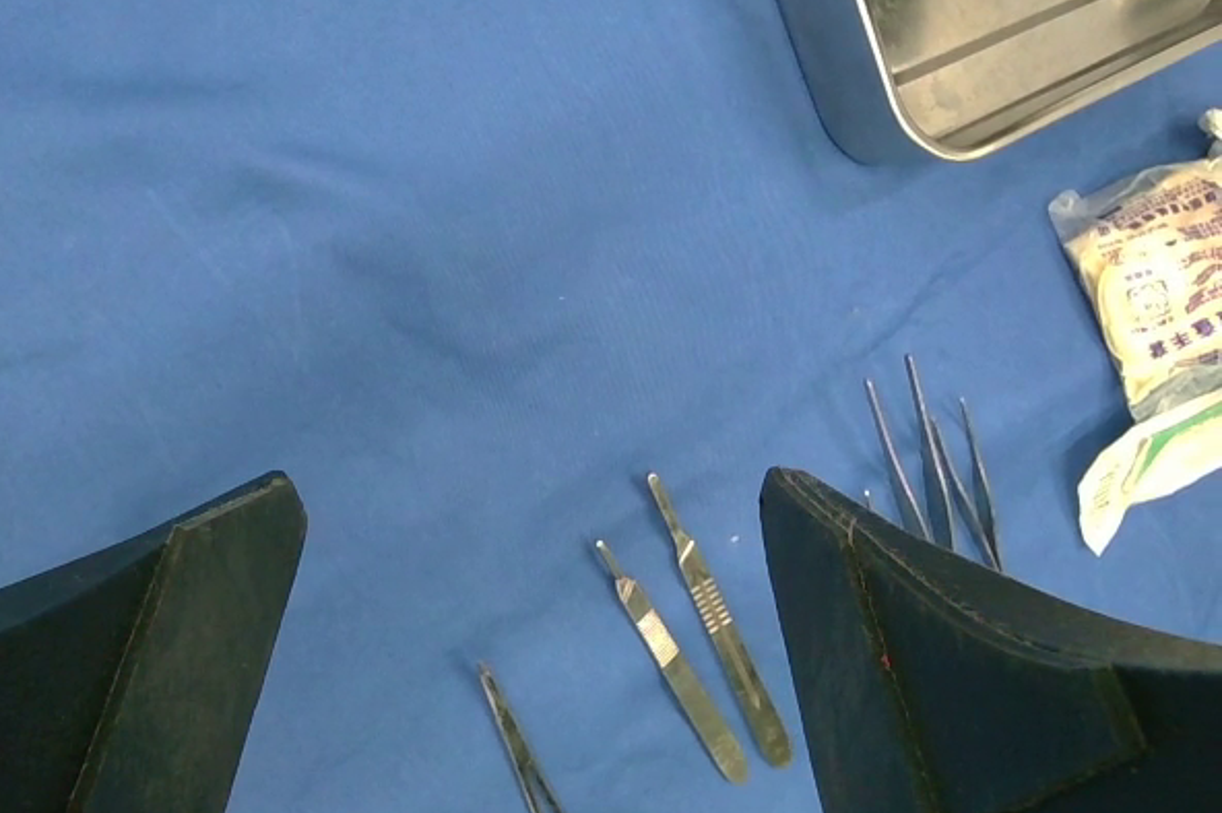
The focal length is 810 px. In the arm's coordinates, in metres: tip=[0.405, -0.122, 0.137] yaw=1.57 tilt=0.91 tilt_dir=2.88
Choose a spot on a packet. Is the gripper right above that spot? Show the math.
Packet: at (1142, 242)
Spot straight below the gripper: (430, 443)
Gap right in the image ≈ 0.274 m
Gap up in the image ≈ 0.072 m
Image right, in the arm's axes = (cos(yaw), sin(yaw)) = (cos(1.57), sin(1.57)) = (0.001, 1.000)
Image up, in the arm's axes = (-sin(yaw), cos(yaw)) = (-1.000, 0.001)
Move = gap right × image right + gap up × image up = 0.274 × (0.001, 1.000) + 0.072 × (-1.000, 0.001) = (-0.072, 0.274) m
Goal = tip + move = (0.405, -0.122) + (-0.072, 0.274) = (0.333, 0.152) m
Length of the move = √((-0.072)² + 0.274²) = 0.283 m
Lined up (within 0.02 m)? 0.283 ≥ 0.02, so no
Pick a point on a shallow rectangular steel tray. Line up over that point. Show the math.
Shallow rectangular steel tray: at (962, 15)
Spot straight below the gripper: (430, 443)
Gap right in the image ≈ 0.208 m
Gap up in the image ≈ 0.162 m
Image right, in the arm's axes = (cos(yaw), sin(yaw)) = (cos(1.57), sin(1.57)) = (0.001, 1.000)
Image up, in the arm's axes = (-sin(yaw), cos(yaw)) = (-1.000, 0.001)
Move = gap right × image right + gap up × image up = 0.208 × (0.001, 1.000) + 0.162 × (-1.000, 0.001) = (-0.162, 0.208) m
Goal = tip + move = (0.405, -0.122) + (-0.162, 0.208) = (0.243, 0.086) m
Length of the move = √((-0.162)² + 0.208²) = 0.264 m
Lined up to begin with (within 0.02 m)? 0.264 ≥ 0.02, so no
